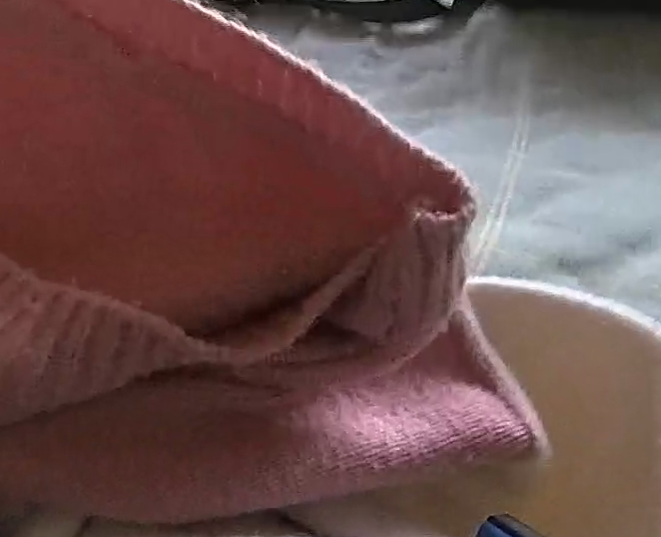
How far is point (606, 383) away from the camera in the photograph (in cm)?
16.9

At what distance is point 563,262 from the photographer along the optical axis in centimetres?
30.1

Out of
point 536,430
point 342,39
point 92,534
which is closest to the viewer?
point 92,534

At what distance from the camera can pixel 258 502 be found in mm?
135

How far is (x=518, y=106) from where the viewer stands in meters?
0.431

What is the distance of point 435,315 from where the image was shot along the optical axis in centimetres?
14.1

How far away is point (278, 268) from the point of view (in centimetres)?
13.3

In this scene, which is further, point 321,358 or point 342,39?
point 342,39

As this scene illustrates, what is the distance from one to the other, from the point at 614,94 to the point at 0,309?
1.372 feet

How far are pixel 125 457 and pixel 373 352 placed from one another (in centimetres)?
5.2

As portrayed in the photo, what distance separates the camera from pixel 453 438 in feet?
0.503

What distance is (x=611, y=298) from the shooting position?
28.0cm

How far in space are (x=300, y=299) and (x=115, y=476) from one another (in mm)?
46

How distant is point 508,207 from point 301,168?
22.8 centimetres

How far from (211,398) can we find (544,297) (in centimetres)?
8.6

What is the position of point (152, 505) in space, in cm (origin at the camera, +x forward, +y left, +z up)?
(12.7, 3.2, -4.3)

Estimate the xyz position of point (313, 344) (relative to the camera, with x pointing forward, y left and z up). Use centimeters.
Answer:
(14.3, 0.3, -1.5)

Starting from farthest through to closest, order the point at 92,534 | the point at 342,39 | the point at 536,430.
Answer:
the point at 342,39
the point at 536,430
the point at 92,534

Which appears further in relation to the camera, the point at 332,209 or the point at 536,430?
the point at 536,430

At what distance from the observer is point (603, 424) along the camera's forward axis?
0.166m

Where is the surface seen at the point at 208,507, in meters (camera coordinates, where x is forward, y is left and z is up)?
(0.132, 0.022, -0.044)

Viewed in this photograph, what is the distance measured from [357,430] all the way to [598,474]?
61 mm

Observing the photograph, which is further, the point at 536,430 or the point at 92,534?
the point at 536,430
